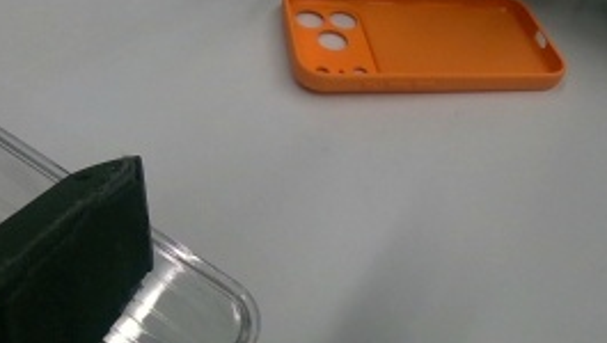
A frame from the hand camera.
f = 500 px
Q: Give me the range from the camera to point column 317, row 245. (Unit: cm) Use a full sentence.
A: From where the picture was taken, point column 317, row 245 is about 19.7 cm away.
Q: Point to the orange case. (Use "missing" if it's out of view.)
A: column 424, row 37
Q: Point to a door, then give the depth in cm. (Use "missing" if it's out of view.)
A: missing
